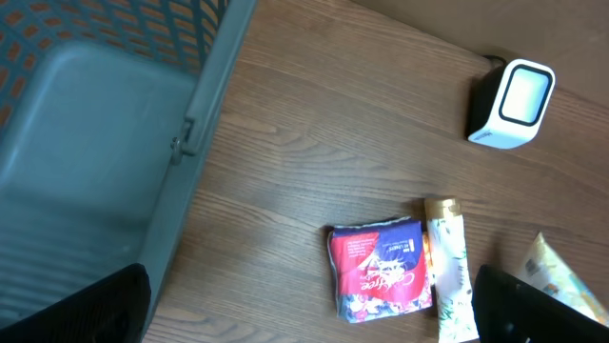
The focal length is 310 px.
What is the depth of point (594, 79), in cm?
53.8
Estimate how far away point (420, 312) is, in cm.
47.3
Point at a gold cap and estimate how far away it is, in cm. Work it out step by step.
Pixel: (442, 208)
Endpoints: (426, 209), (460, 205)
Apparent span = sqrt((460 - 426)^2 + (209 - 205)^2) = 34 px
Real span: about 4.7 cm
Distance from the camera = focal length * real span / apparent span = 310 * 4.7 / 34 = 42.9 cm
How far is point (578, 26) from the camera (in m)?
0.45
